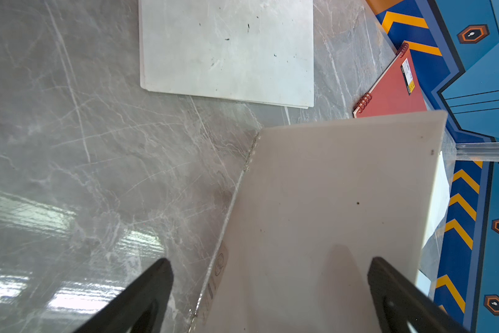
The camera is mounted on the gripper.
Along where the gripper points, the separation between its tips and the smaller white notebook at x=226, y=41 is 194 mm.
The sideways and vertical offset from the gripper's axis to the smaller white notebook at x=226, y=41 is 51 mm to the left and 87 mm up.
